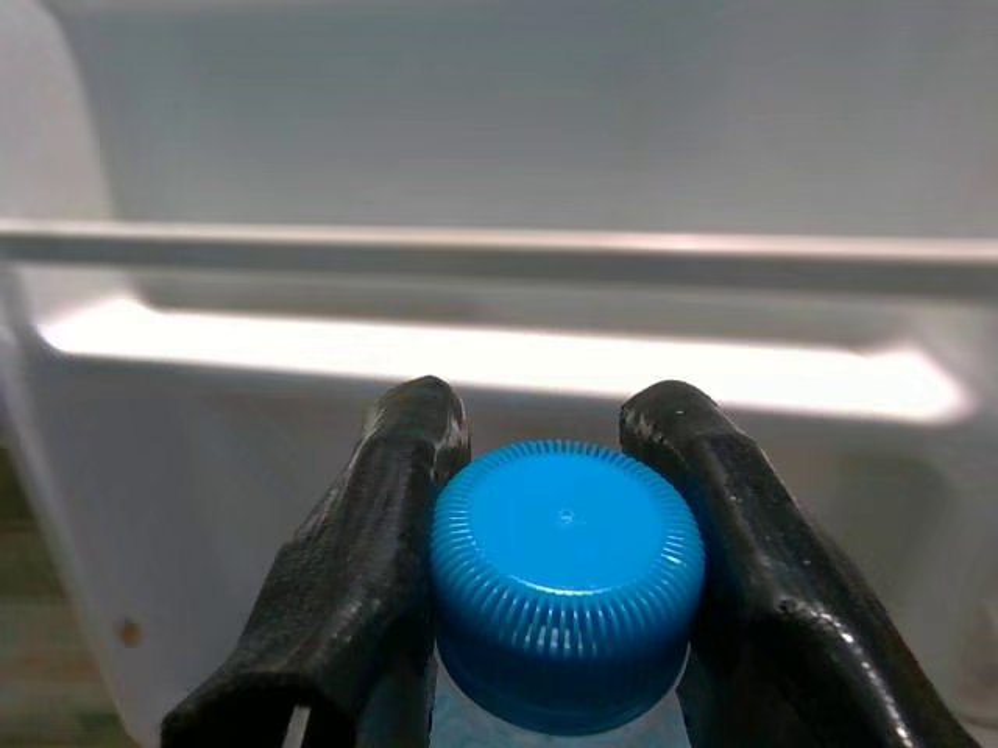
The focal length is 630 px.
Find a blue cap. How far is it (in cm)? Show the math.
Pixel: (566, 549)
Opposite edges: (434, 587), (700, 587)
Size in pixels = 700 - 434 = 266 px
Actual size ≈ 2.7 cm
Depth = focal length · actual size / size in pixels = 630 · 2.7 / 266 = 6.4 cm
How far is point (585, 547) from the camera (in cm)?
6.5
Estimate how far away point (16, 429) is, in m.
0.241
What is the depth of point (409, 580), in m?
0.059
